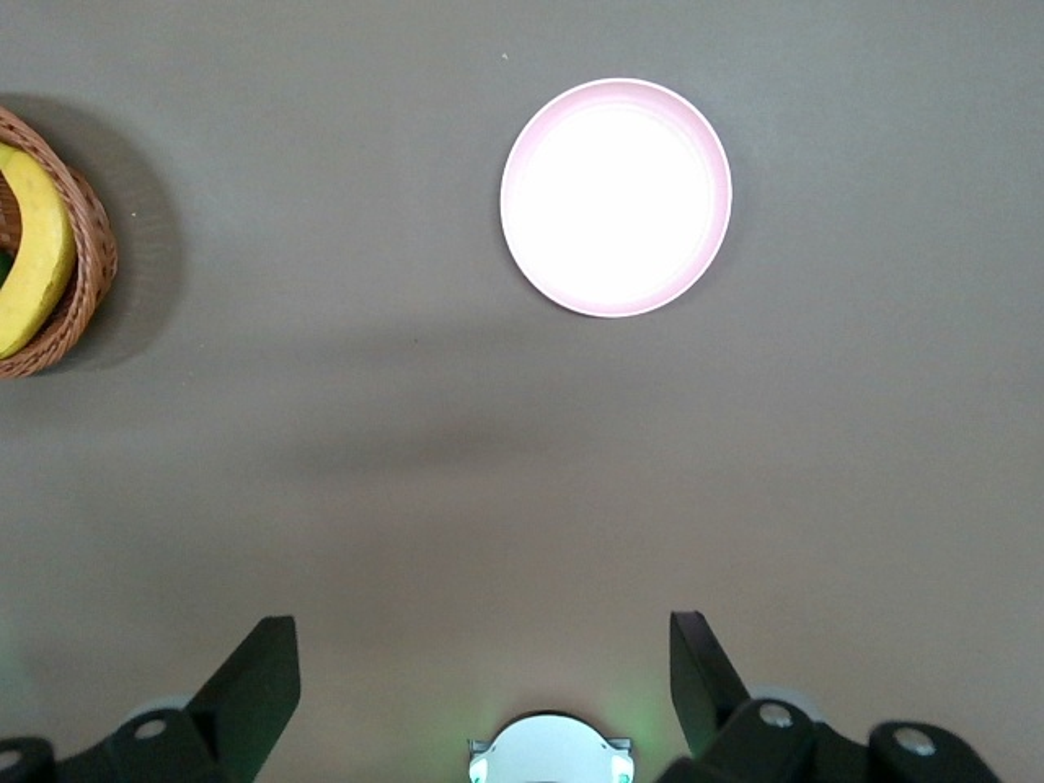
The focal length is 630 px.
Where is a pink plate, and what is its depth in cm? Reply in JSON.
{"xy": [617, 183], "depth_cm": 54.8}
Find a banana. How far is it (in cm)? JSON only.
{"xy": [41, 269], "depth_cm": 54.6}
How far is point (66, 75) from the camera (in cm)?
56.1
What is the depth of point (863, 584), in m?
0.64
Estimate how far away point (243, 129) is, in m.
0.56
